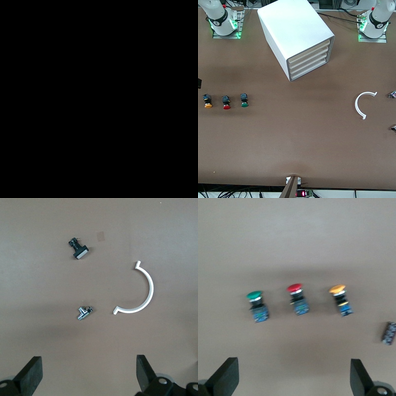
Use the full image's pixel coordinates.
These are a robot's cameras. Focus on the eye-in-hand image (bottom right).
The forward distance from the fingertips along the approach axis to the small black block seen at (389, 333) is 0.36 meters.
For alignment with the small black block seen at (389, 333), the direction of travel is right.
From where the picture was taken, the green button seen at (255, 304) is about 0.50 meters away.
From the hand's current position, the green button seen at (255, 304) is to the left.
